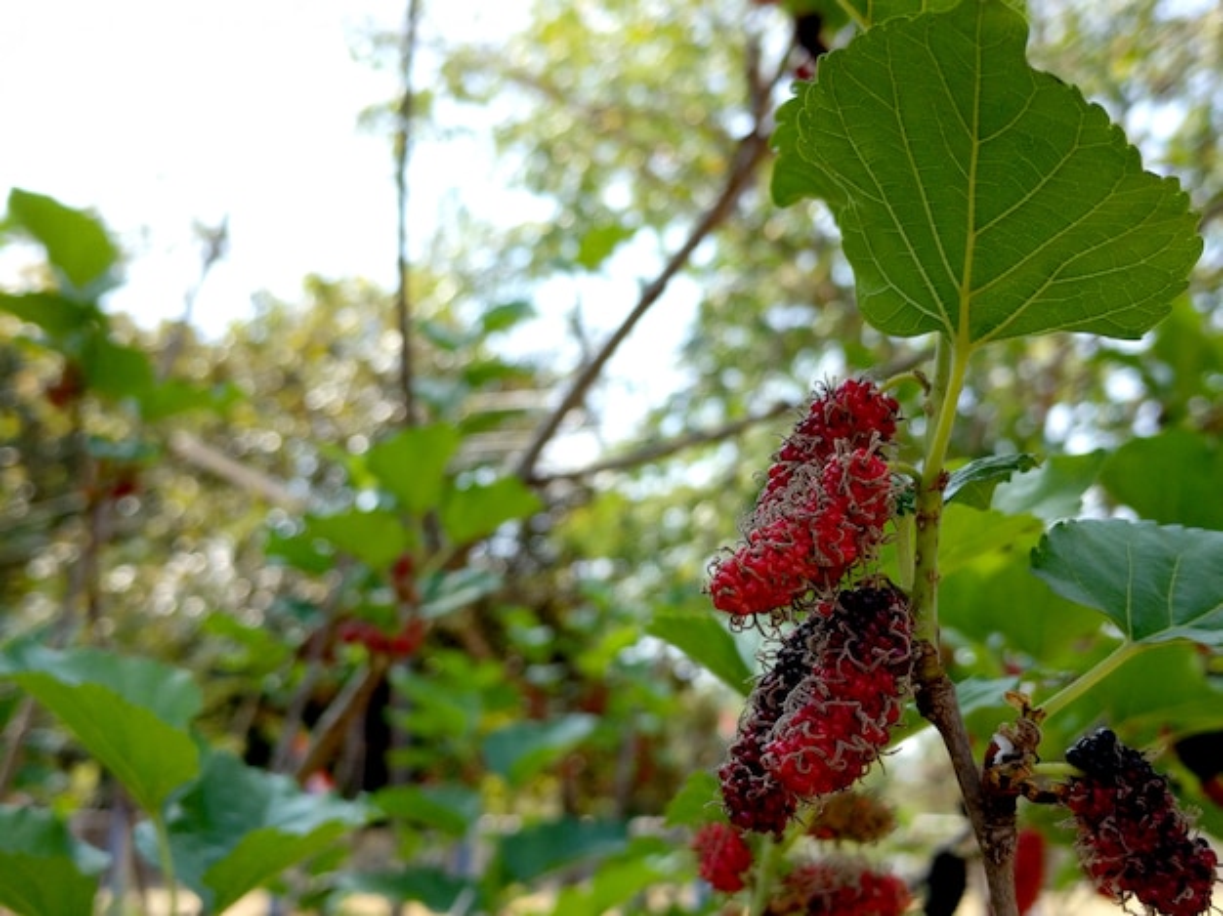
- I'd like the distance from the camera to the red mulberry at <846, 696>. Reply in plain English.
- It's 218mm away.
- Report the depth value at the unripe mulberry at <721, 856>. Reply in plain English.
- Around 270mm.
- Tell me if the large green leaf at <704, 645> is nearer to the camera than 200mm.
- No
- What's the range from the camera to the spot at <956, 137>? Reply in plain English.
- 231mm, roughly.
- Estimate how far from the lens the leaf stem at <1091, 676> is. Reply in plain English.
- It's about 239mm away.
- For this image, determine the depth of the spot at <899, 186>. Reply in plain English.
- Approximately 234mm.
